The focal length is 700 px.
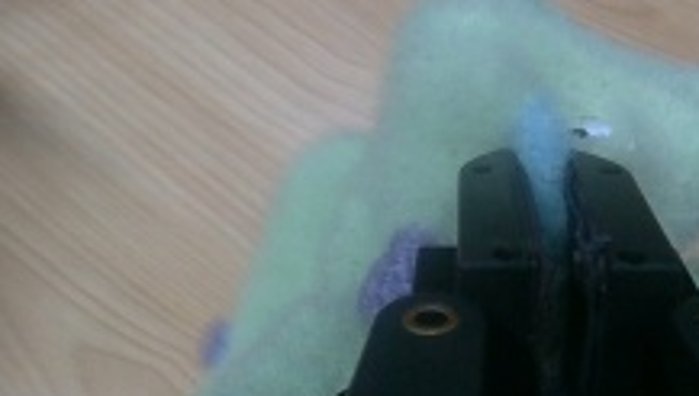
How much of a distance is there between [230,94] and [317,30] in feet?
0.138

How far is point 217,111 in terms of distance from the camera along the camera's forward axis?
0.256 m

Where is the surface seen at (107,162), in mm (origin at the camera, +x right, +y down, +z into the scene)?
(-78, -12, 249)

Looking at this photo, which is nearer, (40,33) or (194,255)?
(194,255)

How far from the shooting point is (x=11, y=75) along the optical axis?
0.274 metres

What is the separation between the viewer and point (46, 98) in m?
0.267

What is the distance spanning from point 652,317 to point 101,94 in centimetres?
23.4

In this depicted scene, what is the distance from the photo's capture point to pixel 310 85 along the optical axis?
0.258 meters

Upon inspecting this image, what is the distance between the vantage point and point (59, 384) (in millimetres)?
211

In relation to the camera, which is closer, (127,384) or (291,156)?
(127,384)

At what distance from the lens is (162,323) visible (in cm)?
21.6

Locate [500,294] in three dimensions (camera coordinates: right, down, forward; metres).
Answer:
(0.015, 0.010, 0.069)

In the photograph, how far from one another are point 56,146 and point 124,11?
0.212 ft

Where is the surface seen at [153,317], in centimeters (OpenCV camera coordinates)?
(-5.6, 3.5, 21.8)

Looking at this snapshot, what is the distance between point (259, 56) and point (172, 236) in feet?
0.253

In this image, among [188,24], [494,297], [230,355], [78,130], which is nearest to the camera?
[494,297]

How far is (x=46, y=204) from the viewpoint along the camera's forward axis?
9.56 inches

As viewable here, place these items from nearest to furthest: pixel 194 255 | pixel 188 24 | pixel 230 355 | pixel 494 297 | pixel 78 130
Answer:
pixel 494 297, pixel 230 355, pixel 194 255, pixel 78 130, pixel 188 24

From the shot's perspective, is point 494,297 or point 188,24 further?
point 188,24

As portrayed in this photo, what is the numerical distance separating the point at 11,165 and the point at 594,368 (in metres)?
0.228

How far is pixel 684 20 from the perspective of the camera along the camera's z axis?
0.840 ft

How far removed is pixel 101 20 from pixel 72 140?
56mm

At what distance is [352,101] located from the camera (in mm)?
252
